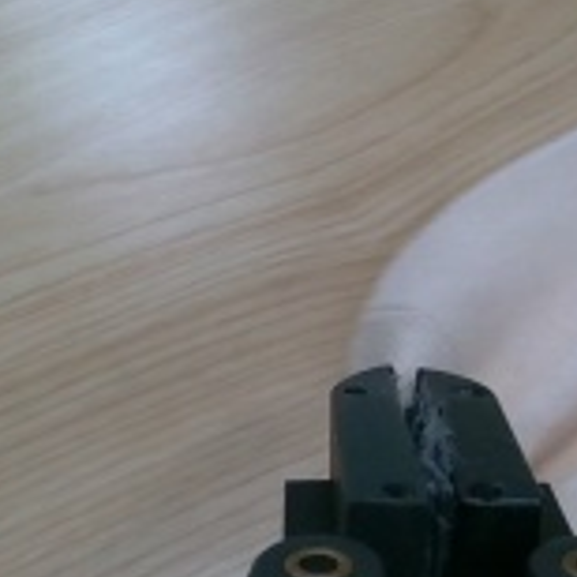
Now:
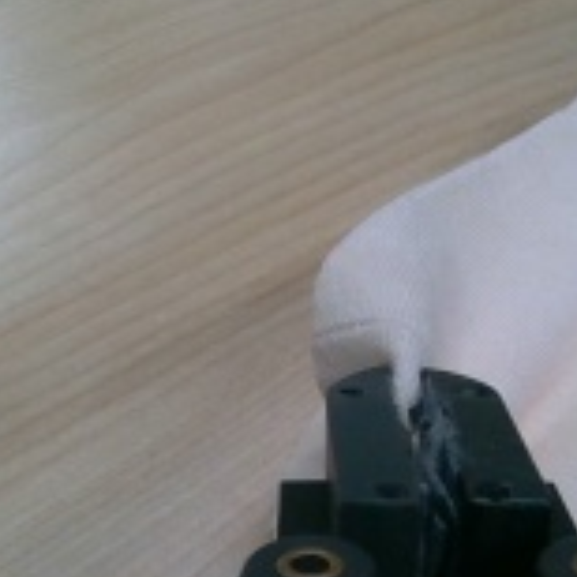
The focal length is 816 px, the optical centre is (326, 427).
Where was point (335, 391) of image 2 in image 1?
on the gripper
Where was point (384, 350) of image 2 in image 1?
moved
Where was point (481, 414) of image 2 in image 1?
on the gripper
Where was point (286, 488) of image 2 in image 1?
on the gripper
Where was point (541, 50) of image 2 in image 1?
out of view
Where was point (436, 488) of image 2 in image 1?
on the gripper
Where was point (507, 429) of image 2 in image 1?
on the gripper
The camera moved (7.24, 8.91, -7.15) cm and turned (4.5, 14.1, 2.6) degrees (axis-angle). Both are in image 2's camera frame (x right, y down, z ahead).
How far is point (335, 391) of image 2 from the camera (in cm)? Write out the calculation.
Same point in image 1: it moves with the camera, so can't triangulate
Depth by eye ~ 9.9 cm
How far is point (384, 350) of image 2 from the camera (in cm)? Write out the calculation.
Same point in image 1: it moved, so can't triangulate
Depth by eye ~ 10.4 cm
